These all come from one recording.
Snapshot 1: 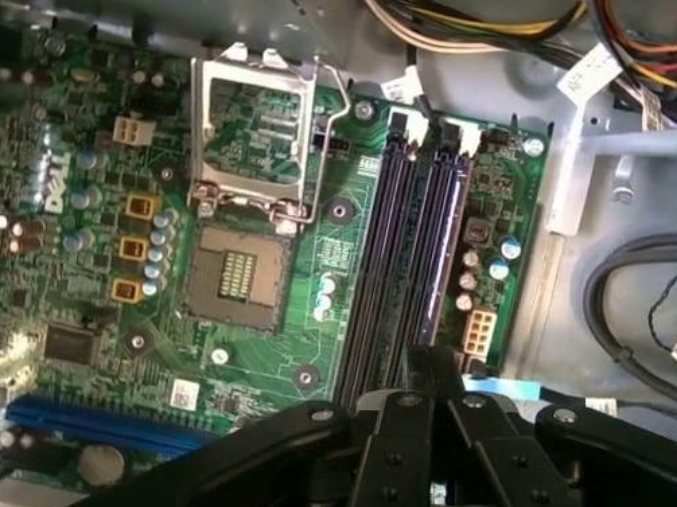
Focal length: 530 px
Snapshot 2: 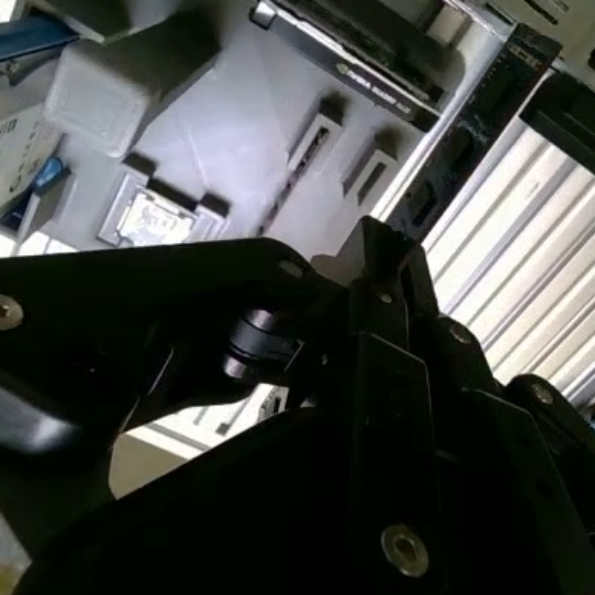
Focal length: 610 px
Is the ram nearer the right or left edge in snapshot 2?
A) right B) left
A)
